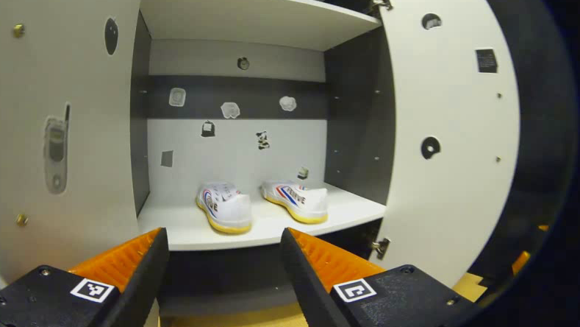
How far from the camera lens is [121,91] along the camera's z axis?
0.624ft

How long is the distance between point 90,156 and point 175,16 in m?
0.363

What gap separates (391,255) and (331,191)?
251 millimetres

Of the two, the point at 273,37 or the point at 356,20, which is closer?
the point at 356,20

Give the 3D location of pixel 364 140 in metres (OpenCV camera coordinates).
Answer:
(0.174, -0.053, 0.519)

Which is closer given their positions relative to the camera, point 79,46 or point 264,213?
point 79,46

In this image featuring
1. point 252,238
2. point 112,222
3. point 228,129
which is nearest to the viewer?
point 112,222

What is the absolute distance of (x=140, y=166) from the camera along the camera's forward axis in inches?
15.59

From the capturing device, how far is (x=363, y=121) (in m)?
0.515

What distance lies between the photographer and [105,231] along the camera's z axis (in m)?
0.148

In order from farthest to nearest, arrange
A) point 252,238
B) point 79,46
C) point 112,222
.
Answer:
point 252,238 → point 112,222 → point 79,46

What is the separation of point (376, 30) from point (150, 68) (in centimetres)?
52.1

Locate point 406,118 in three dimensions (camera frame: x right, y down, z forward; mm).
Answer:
(223, -82, 393)

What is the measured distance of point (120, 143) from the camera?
19.8cm

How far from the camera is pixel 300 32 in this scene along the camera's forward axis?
46.0cm

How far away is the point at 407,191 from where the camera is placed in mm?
399

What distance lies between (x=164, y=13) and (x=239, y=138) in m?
0.365

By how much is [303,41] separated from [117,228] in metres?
0.579

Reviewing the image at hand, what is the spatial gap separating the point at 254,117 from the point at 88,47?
18.32 inches

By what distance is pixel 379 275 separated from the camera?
0.090 m

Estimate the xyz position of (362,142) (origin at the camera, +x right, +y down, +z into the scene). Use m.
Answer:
(0.169, -0.049, 0.528)

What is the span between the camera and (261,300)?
1.282ft
